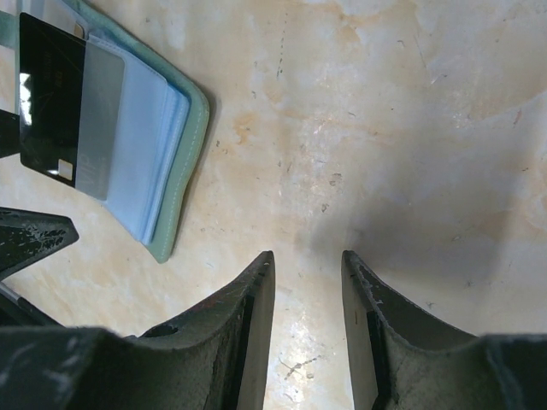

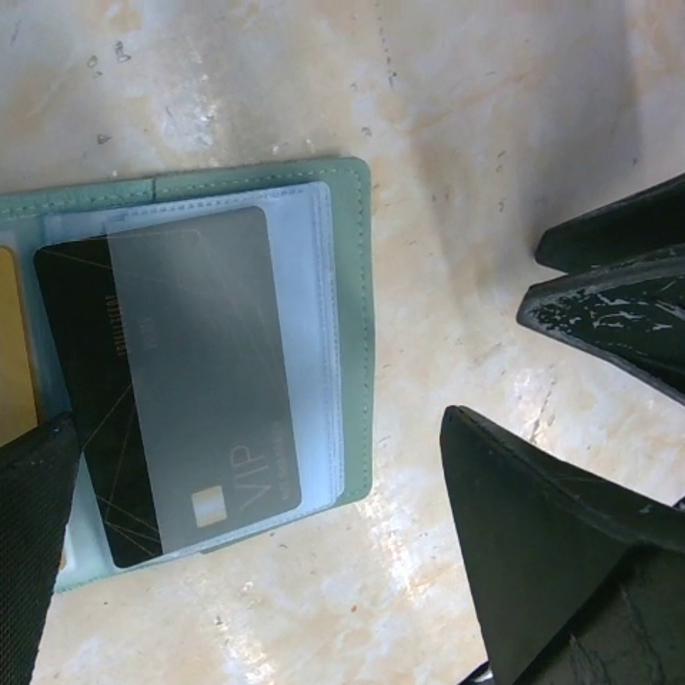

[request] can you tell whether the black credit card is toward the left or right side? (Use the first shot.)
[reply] Left
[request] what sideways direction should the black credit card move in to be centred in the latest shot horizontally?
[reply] Right
